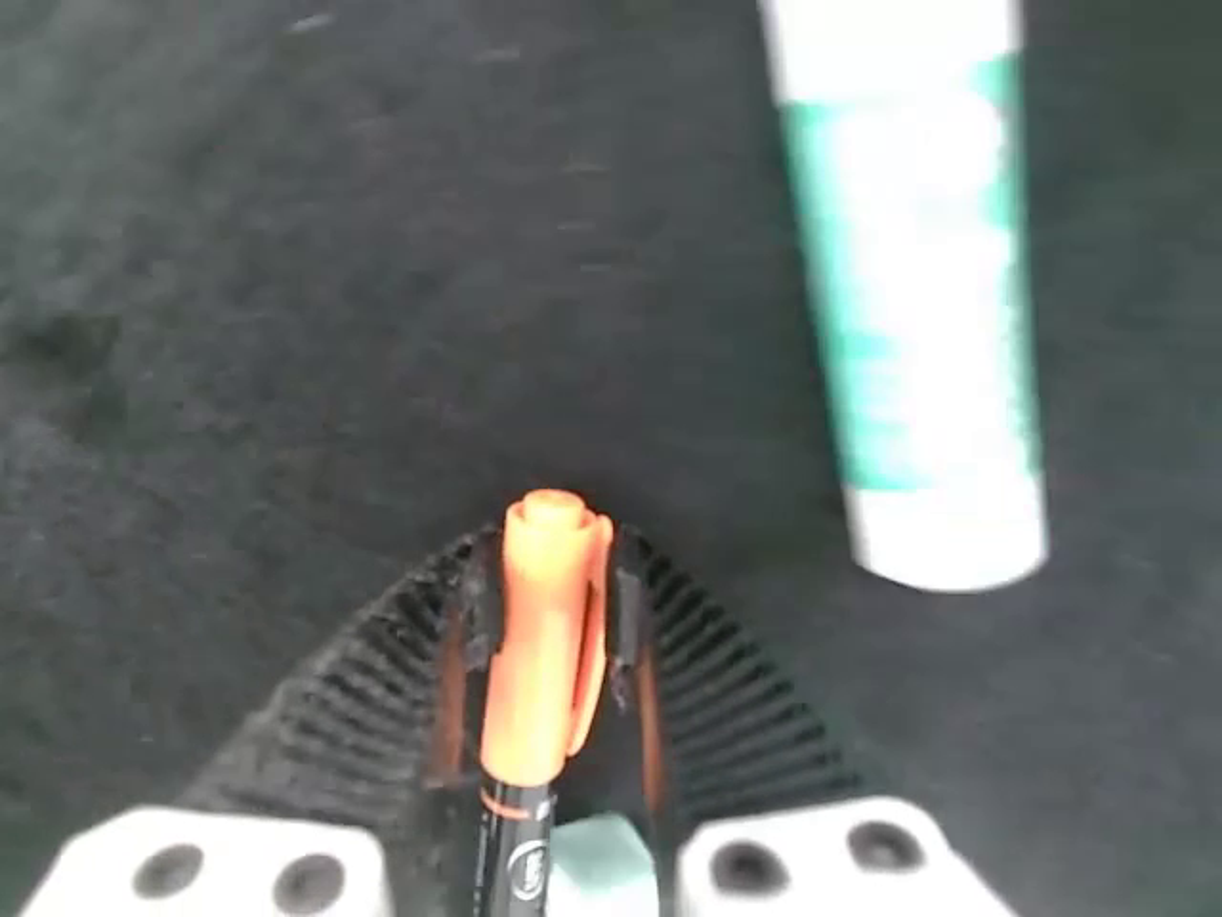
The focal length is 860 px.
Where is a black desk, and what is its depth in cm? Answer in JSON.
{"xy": [289, 289], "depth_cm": 11.6}
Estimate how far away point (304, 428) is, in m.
0.122
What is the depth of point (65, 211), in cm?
11.2
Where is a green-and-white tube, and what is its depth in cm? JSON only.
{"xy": [917, 289], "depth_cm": 10.7}
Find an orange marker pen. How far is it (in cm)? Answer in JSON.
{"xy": [524, 686], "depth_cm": 12.2}
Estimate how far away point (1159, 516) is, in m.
0.127
